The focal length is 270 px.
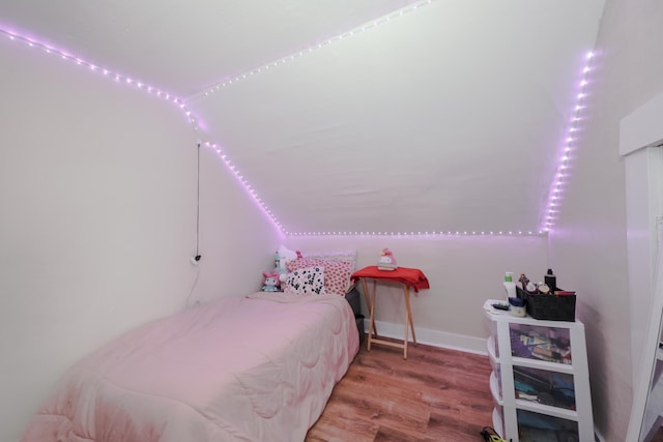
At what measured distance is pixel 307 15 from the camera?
4.35ft

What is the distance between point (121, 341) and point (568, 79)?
3.06 metres

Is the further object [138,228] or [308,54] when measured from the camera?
[138,228]

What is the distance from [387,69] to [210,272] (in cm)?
219

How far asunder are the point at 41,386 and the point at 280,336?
1.28 metres

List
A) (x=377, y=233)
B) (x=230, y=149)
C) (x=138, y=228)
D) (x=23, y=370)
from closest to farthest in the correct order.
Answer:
1. (x=23, y=370)
2. (x=138, y=228)
3. (x=230, y=149)
4. (x=377, y=233)

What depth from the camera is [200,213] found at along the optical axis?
238cm

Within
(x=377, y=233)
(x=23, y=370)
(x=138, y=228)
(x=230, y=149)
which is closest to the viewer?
(x=23, y=370)

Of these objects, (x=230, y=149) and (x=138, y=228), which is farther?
(x=230, y=149)

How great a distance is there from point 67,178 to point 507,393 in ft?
9.18

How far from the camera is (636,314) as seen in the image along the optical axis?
3.51 feet

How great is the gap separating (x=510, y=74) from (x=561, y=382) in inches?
68.1

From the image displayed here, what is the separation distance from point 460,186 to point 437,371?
5.09 ft

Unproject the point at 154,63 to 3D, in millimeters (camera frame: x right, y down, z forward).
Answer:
(-1101, -982, 1659)

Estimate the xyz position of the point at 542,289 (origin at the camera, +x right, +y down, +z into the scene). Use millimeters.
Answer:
(1174, 381, 1482)

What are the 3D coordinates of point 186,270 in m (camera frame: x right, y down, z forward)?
(-1.22, 0.42, 2.25)

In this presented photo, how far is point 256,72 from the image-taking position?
1.77m

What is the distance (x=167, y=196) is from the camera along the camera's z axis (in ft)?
6.91

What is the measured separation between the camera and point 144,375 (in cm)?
128

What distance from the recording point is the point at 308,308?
2162 millimetres

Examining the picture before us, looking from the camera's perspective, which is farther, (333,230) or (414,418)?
(333,230)

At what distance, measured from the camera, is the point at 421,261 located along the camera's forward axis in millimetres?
2770

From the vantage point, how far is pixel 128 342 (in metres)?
1.64
